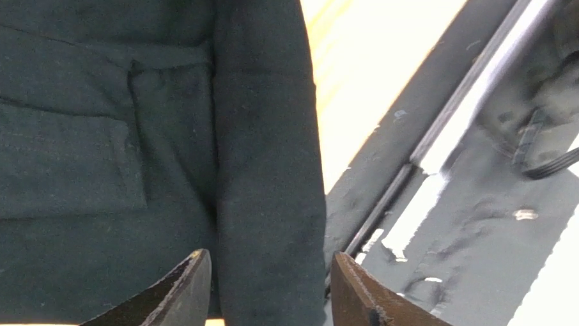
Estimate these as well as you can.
fingertips to the t-shirt at (50, 170), forward component along the approach axis only in metres? No need to be exact.
Answer:
0.07
Identify whether the t-shirt at (50, 170) is left or right of the gripper in the image.
Answer:
left
How far forward, along the gripper's axis, is the black base rail at (473, 227) from the tips of the jaws in metres? No need to be exact.
Answer:
0.09
Sideways, where's the black base rail at (473, 227) compared to the fingertips in metres? No need to be exact.
Answer:
right by 0.13
